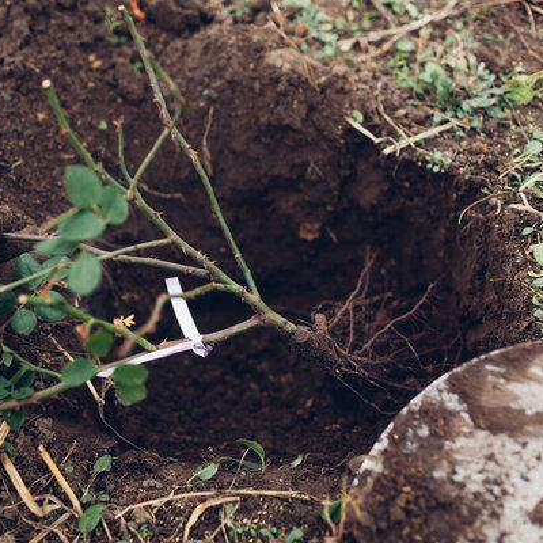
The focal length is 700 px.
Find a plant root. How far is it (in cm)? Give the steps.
Pixel: (376, 342)
Edge pixels: (299, 326), (452, 361)
Span in the image = √((452 − 299)² + (361 − 326)²) = 157 px
Actual span ≈ 17.3 cm
Distance from the camera = focal length × actual span ÷ span in the image = 700 × 17.3 ÷ 157 = 77.1 cm
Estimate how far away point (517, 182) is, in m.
0.716
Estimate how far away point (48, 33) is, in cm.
84.6
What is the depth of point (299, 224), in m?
0.876
